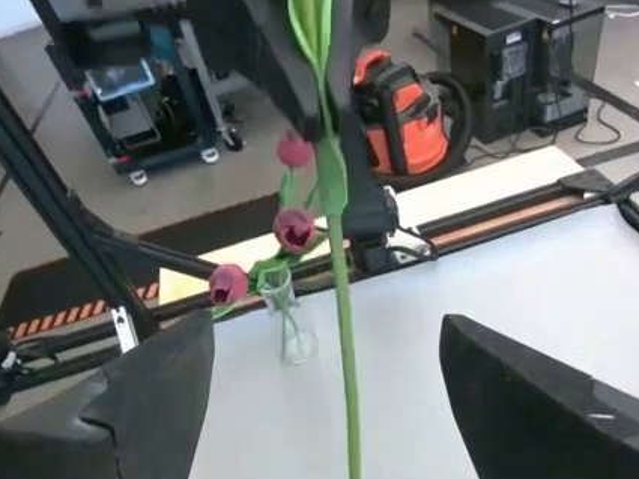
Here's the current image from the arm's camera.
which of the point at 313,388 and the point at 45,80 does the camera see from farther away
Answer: The point at 45,80.
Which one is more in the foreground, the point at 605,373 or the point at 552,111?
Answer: The point at 605,373.
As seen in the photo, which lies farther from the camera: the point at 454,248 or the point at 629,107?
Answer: The point at 629,107.
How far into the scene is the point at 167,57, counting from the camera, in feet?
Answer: 8.2 ft.
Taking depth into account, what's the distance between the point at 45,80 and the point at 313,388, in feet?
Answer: 15.9 ft.
